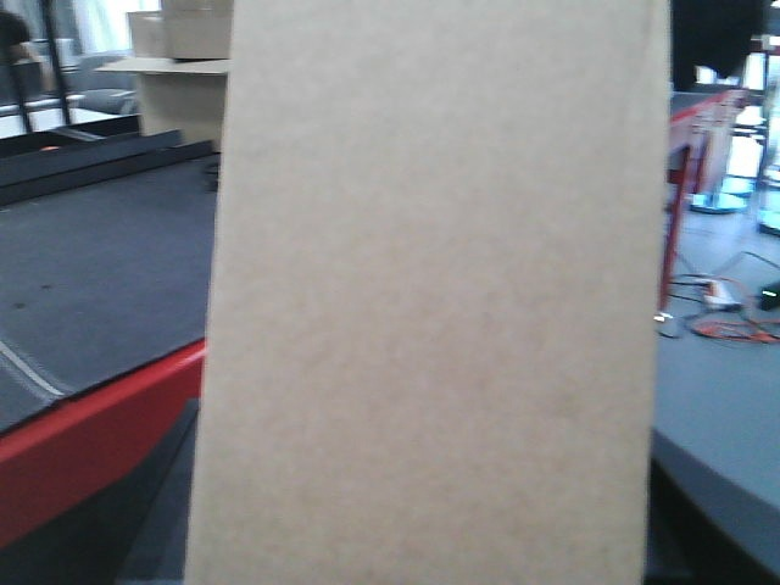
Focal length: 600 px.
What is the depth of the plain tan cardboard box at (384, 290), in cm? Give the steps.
Physical size ≈ 5.7 cm
Edges: (215, 281), (655, 305)
Size in pixels = sqrt((655 - 215)^2 + (305 - 281)^2) = 441 px
Depth = focal length * physical size / size in pixels = 600 * 5.7 / 441 = 7.8 cm
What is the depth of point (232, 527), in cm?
7.7
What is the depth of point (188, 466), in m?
0.095
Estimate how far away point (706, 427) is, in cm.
178.6
